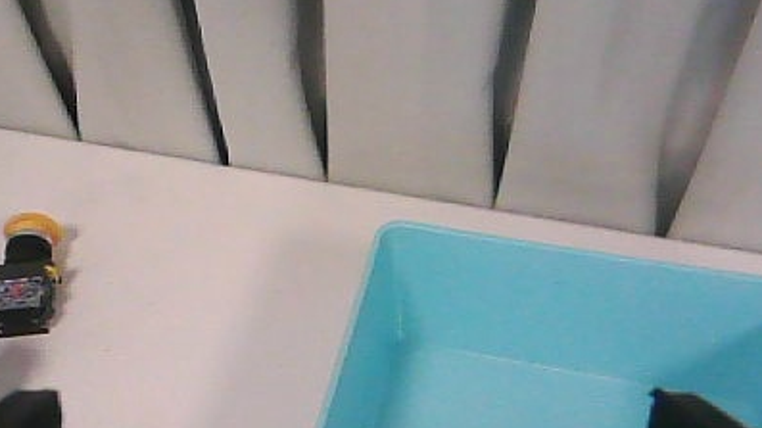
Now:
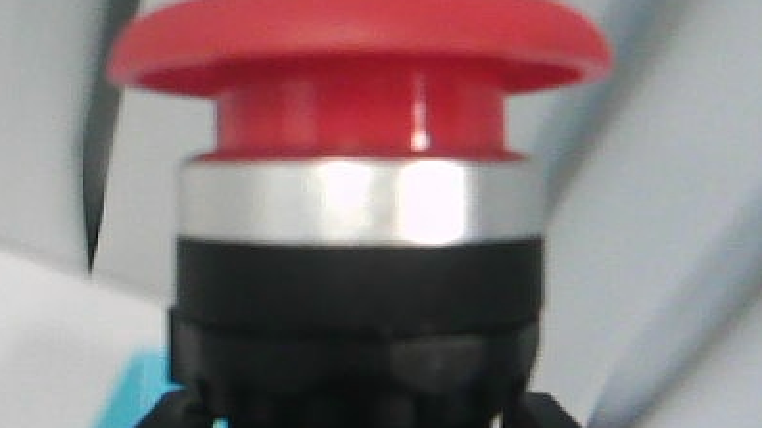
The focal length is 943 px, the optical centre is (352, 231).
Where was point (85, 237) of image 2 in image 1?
[316, 147]
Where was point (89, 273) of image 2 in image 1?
[325, 180]
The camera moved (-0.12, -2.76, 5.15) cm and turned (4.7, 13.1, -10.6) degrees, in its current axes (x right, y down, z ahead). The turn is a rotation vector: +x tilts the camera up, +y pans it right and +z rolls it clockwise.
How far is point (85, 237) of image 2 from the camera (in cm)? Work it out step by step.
In image 1: (316, 147)
Lens distortion: small
Corrected for the turn = (316, 147) rotated by (-4.7, -13.1, 10.6) degrees = (106, 197)
Disparity in y = 197 - 237 = -40 px
Pixels from centre = 197 - 231 = -34 px
Depth = (focal length × move down - pixels from centre × move ahead) / disparity = (943 × (-2.76) - (-34) × 5.15) / (-40) = (-2602.68 - (-175.1)) / (-40) = -2427.58 / (-40) = 60.7 cm
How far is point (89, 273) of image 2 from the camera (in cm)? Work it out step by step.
In image 1: (325, 180)
Lens distortion: small
Corrected for the turn = (325, 180) rotated by (-4.7, -13.1, 10.6) degrees = (108, 232)
Disparity in y = 232 - 273 = -41 px
Pixels from centre = 232 - 231 = 1 px
Depth = (focal length × move down - pixels from centre × move ahead) / disparity = (943 × (-2.76) - 1 × 5.15) / (-41) = (-2602.68 - 5.15) / (-41) = -2607.83 / (-41) = 63.6 cm
